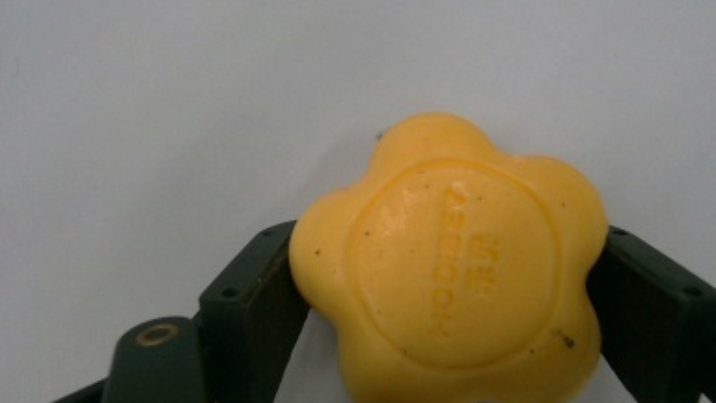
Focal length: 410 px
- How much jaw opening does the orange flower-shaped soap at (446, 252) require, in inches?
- About 2 inches.
